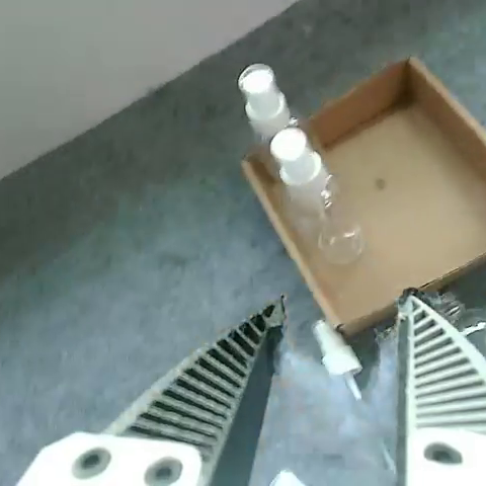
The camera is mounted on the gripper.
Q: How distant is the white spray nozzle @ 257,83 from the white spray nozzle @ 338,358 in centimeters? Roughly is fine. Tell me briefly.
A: Somewhere around 18 centimeters.
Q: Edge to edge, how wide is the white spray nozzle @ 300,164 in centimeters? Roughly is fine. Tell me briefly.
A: About 2 centimeters.
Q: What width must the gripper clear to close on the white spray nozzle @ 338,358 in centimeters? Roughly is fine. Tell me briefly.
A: About 2 centimeters across.
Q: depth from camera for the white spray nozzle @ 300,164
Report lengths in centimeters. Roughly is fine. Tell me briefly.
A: 23 centimeters or so.
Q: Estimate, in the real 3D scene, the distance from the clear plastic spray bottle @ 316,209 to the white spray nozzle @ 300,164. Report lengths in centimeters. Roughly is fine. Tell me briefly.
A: It comes to 5 centimeters.
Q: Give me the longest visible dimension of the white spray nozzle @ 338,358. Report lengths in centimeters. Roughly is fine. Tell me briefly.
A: It's about 4 centimeters long.
